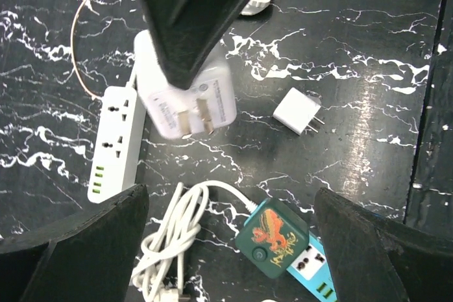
Of right or left, which half of the picture contains the white strip?
Options: left | right
left

To shove the white strip toward the middle of the image, which side of it do you press on, left or right?
Options: right | left
left

